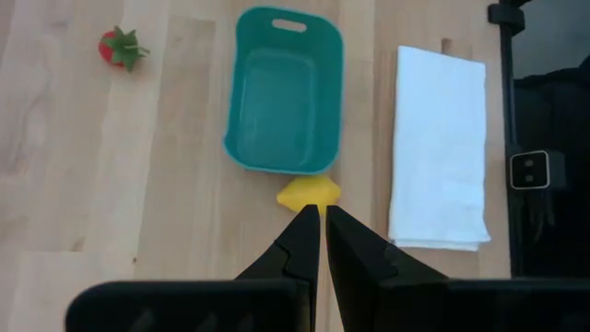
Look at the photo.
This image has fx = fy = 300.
Please estimate the real-world length of the white folded sheet at (438,148), taking its longest visible dimension. Measure in cm.
Answer: 23.4
Depth estimate for the yellow lemon at (309,192), please. Measure in cm.
Answer: 27.7
I want to know how far the white folded sheet at (438,148) is from the camera. Measure in cm.
Answer: 34.6
